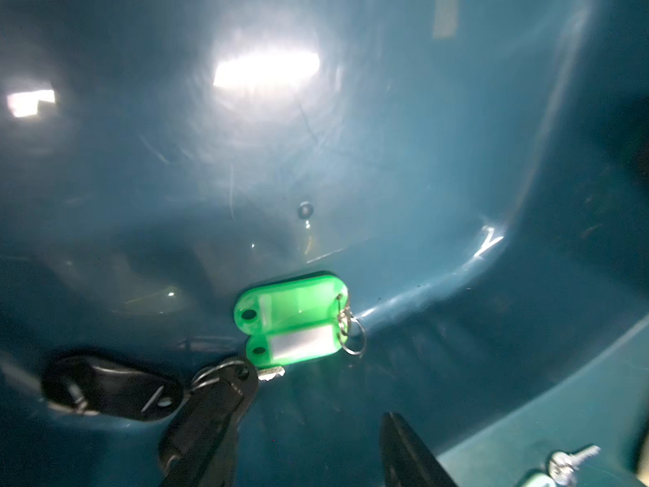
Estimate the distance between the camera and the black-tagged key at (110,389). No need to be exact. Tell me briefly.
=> It's about 10 centimetres away.
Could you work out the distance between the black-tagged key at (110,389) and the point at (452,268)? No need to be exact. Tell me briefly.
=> Straight line: 16 centimetres.
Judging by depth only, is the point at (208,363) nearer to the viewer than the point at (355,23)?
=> no
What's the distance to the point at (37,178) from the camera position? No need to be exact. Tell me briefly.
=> Around 8 centimetres.
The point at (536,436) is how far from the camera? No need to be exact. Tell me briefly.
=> About 18 centimetres from the camera.
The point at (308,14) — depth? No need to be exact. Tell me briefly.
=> It's about 8 centimetres away.
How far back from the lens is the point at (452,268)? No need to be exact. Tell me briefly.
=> Close to 14 centimetres.
